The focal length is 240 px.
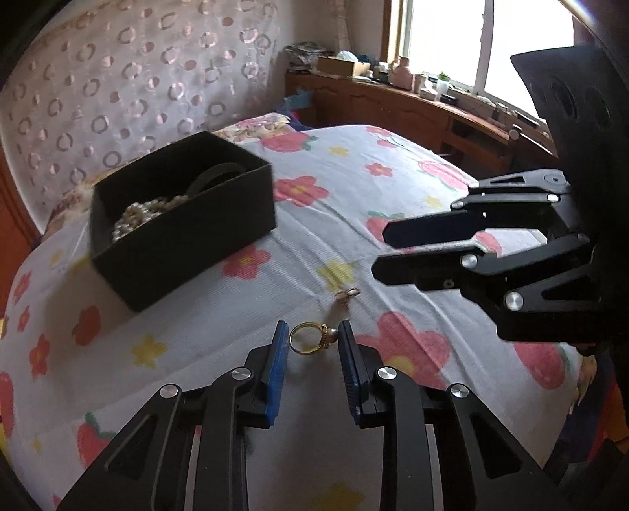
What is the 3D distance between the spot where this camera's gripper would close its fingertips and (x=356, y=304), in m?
0.033

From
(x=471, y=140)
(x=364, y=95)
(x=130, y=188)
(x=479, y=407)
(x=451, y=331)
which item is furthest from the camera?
(x=364, y=95)

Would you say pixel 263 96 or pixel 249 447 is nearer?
pixel 249 447

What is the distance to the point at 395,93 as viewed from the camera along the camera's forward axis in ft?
3.514

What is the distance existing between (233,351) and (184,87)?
2.020 metres

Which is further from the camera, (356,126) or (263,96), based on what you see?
(263,96)

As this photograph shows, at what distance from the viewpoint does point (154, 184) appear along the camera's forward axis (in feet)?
0.627

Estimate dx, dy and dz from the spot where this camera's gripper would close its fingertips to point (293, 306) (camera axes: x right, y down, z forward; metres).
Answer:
(-0.012, -0.011, 0.015)

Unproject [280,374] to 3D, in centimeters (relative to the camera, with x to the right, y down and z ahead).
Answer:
(-1.4, 4.4, 9.2)

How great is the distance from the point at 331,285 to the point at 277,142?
0.830 ft

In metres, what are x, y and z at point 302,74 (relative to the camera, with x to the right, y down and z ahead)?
(-0.091, -1.568, 1.509)

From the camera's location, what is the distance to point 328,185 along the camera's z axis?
9.26 inches

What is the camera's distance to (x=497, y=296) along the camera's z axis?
0.069 meters

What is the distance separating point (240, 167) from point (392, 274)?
0.137 meters

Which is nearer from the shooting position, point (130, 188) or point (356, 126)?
point (130, 188)

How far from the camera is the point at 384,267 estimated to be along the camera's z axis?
0.374 ft

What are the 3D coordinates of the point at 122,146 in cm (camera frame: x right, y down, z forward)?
(-144.7, -91.0, 121.6)

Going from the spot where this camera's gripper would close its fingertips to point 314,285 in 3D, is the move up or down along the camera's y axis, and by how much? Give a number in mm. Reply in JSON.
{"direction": "up", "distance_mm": 23}

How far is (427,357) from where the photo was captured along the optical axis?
0.407 ft

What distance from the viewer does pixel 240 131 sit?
1055mm

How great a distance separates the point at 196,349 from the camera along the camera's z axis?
4.83 inches

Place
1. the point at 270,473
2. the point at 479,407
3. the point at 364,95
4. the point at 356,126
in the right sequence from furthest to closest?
1. the point at 364,95
2. the point at 356,126
3. the point at 270,473
4. the point at 479,407

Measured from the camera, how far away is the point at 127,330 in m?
0.123

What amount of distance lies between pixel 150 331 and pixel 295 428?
106mm

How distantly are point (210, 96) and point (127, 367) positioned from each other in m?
2.054

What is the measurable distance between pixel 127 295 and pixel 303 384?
0.119 m

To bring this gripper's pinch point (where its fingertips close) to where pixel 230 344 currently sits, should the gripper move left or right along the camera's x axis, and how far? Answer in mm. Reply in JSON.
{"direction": "left", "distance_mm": 47}
